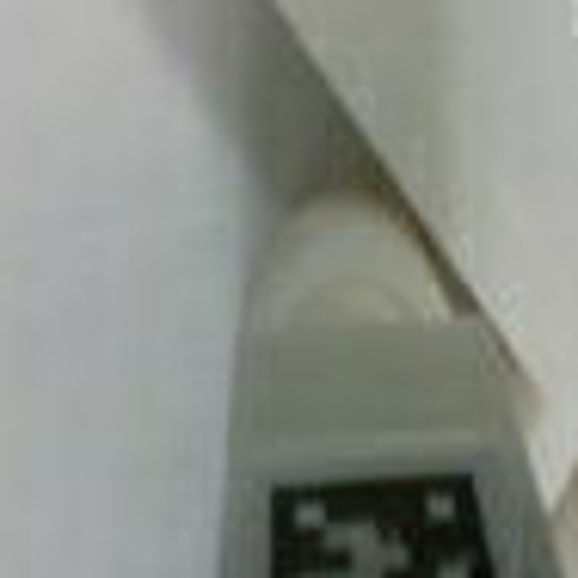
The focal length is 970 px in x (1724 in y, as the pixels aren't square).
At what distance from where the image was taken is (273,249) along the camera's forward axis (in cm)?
15.3

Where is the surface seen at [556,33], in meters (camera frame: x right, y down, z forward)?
(0.035, -0.019, 0.125)

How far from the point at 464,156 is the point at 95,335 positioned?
6.3 centimetres

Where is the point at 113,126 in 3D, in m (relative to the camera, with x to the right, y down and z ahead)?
(-0.027, -0.014, 0.154)

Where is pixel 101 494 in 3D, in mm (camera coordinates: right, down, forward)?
(-31, 19, 160)

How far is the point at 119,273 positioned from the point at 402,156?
0.169 ft

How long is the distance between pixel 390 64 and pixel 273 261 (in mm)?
32

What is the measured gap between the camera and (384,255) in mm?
142

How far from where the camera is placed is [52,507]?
0.160 meters

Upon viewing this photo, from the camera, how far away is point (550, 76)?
12.5 cm

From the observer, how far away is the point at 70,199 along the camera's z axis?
0.155 m

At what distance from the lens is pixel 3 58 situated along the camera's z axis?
153mm

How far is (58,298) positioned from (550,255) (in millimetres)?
77

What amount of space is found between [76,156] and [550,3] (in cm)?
7.4

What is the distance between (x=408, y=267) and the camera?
0.463 feet

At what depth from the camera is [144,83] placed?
0.153 m

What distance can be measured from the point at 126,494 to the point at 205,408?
0.016 metres

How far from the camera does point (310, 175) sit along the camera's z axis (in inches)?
6.04
